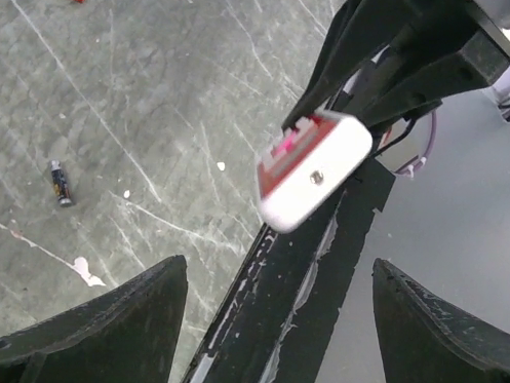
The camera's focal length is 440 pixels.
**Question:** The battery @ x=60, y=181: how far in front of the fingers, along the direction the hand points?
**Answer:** Roughly 188 millimeters ahead of the tips.

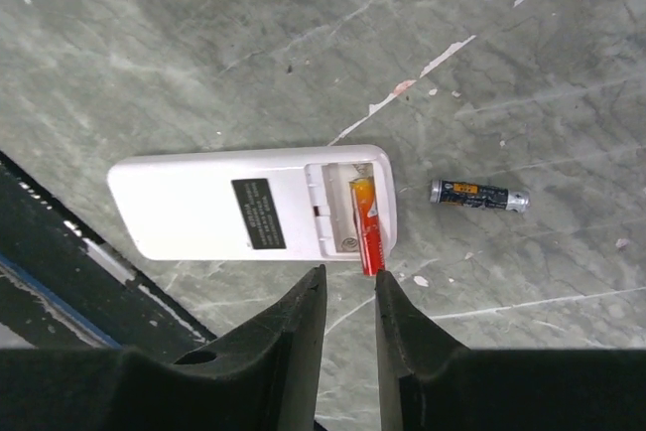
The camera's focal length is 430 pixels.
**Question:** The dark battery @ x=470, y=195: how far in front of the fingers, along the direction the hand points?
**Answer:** Roughly 46 millimeters ahead of the tips.

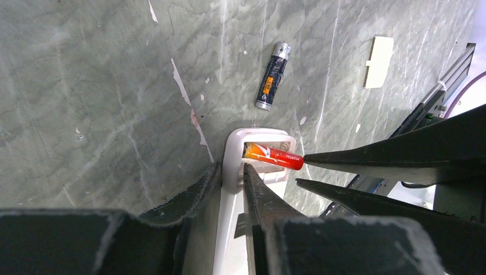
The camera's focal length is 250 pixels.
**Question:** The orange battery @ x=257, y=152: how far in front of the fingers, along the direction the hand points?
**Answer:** Roughly 9 millimeters ahead of the tips.

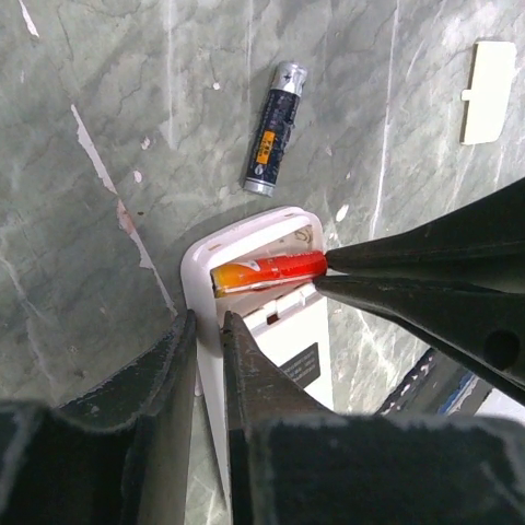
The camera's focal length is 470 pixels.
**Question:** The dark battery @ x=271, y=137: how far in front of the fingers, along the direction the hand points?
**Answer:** Roughly 44 millimeters ahead of the tips.

